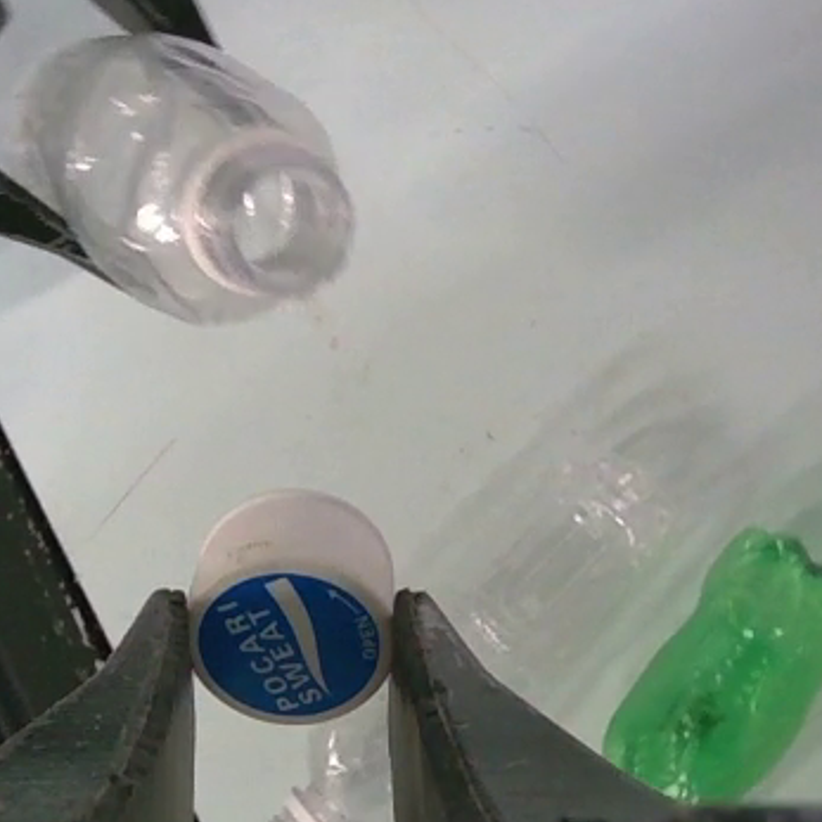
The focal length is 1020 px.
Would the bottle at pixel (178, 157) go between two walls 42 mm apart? No
